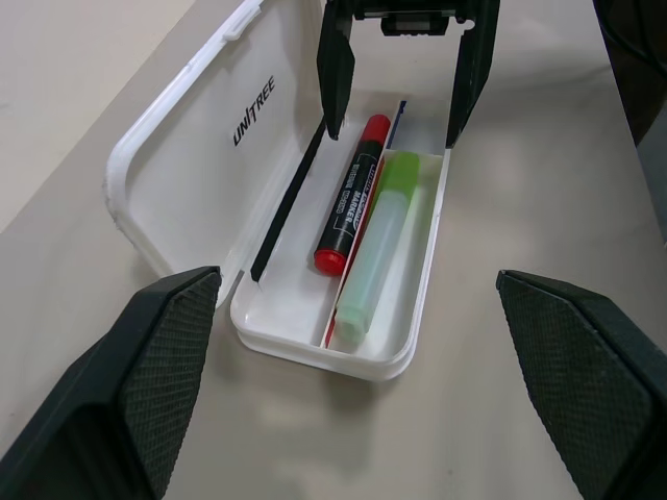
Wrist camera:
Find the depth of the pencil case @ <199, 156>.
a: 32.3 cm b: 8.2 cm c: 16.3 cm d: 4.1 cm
c
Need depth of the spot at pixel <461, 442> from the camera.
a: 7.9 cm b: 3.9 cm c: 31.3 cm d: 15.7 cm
d
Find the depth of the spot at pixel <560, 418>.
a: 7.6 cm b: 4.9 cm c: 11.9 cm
a
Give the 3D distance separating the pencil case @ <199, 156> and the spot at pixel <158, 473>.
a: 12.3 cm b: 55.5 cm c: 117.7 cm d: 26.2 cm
a
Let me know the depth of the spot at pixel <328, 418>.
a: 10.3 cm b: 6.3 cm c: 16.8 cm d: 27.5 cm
c
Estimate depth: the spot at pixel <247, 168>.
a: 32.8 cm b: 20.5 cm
b
